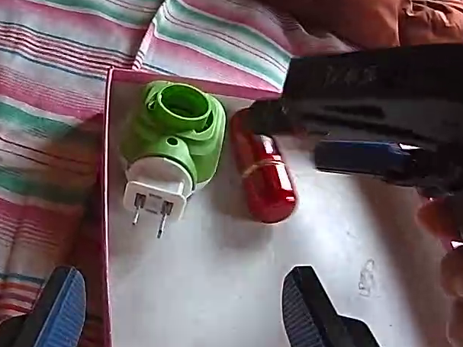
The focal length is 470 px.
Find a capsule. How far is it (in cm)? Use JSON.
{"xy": [264, 178], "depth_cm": 23.2}
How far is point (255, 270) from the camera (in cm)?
21.9
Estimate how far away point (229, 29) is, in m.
0.378
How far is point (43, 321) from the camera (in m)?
0.092
